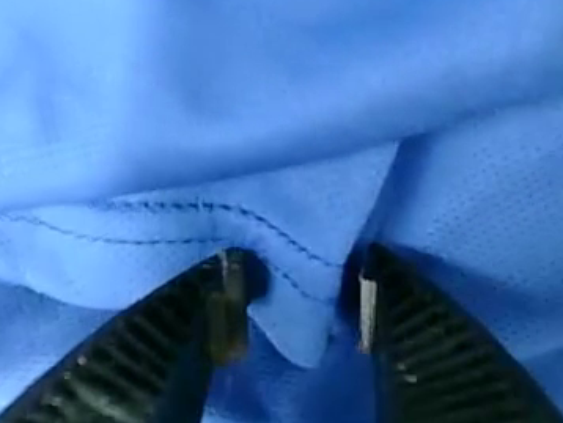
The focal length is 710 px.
For this image, determine the depth of the spot at (183, 220). A rough figure will do. Answer: 12 cm
Distance of the spot at (489, 120) from the lens? A rough figure will do. Answer: 11 cm
camera to the spot at (357, 316) distance pls
A rough figure will do. Answer: 13 cm
Please tell me the depth of the spot at (450, 139) as seen from the camera. A rough figure will do. Answer: 11 cm
What's the extra depth of the spot at (76, 187) beyond the spot at (540, 414)? A rough figure will do. Answer: 3 cm
